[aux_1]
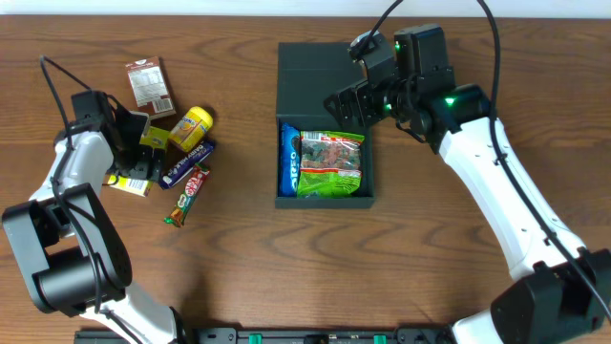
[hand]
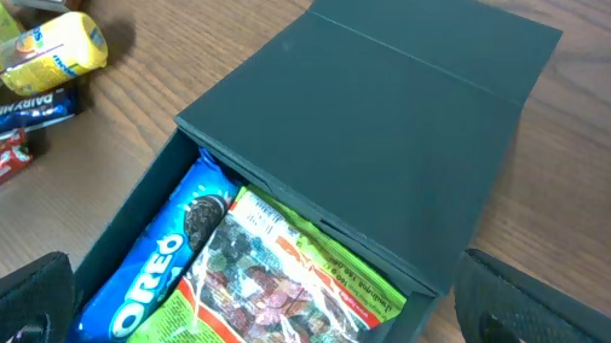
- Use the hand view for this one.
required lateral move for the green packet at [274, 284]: right
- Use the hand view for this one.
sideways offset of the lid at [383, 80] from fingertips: right 100 mm
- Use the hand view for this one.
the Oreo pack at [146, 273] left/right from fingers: left 81 mm
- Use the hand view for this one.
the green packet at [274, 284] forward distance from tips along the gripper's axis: 142 mm
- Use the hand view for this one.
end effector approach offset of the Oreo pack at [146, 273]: 146 mm
